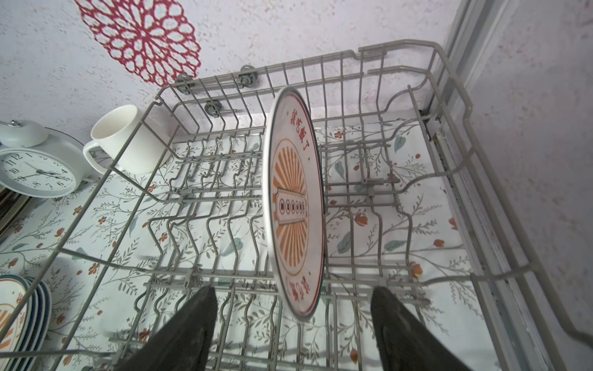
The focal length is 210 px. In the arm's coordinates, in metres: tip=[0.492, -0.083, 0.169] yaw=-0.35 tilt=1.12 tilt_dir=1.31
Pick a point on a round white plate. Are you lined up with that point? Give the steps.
Round white plate: pixel (291, 176)
Where the gripper would land if lowered straight down: (314, 320)
Offset right in the image ~ -0.010 m
Offset up in the image ~ 0.094 m
Image right, in the arm's axes = (cos(yaw), sin(yaw)) = (cos(-0.35), sin(-0.35)) = (0.939, -0.343)
Image up, in the arm's axes = (-sin(yaw), cos(yaw)) = (0.343, 0.939)
Move = offset right * image right + offset up * image up = -0.010 * (0.939, -0.343) + 0.094 * (0.343, 0.939) = (0.023, 0.092) m
Target = tip + move = (0.492, -0.083) + (0.023, 0.092) = (0.515, 0.009) m
Distance to move = sqrt(0.023**2 + 0.092**2) = 0.095 m
Lined up (within 0.02 m)? 0.095 >= 0.02, so no
